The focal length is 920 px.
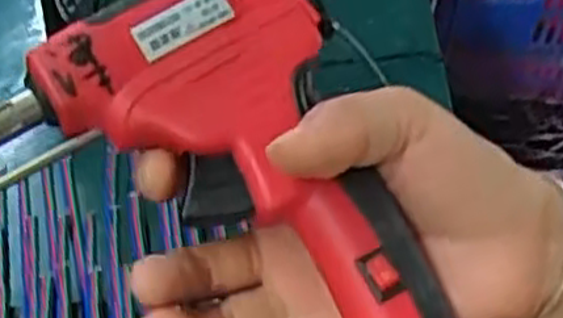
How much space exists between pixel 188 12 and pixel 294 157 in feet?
0.207

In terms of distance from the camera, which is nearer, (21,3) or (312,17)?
(312,17)

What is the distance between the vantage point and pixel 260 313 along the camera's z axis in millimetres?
300

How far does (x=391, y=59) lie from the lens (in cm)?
56.8

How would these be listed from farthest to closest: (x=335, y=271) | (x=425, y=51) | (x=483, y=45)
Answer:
(x=483, y=45) > (x=425, y=51) > (x=335, y=271)

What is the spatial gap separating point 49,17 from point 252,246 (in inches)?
11.09

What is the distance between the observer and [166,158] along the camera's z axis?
0.285m

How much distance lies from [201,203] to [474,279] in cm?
9.1

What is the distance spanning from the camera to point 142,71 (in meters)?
0.286

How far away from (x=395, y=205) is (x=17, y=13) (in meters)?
0.377

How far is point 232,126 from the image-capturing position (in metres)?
0.288

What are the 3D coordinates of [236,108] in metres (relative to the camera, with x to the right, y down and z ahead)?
(-0.014, -0.016, 0.290)

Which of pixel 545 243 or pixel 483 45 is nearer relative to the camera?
pixel 545 243

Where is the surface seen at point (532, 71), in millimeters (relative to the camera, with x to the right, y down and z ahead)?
(376, -130, 1418)

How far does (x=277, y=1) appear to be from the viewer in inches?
11.92

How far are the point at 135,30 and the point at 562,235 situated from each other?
0.517 feet

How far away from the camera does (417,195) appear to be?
0.983ft

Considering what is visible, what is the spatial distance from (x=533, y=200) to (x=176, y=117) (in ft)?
0.396

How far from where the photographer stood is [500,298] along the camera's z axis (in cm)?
29.9

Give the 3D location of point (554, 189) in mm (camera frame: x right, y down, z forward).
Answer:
(92, 11, 316)

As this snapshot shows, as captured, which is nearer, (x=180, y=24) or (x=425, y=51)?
(x=180, y=24)

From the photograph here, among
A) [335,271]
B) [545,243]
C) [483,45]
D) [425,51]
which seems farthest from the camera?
[483,45]

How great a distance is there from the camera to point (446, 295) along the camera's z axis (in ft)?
0.960
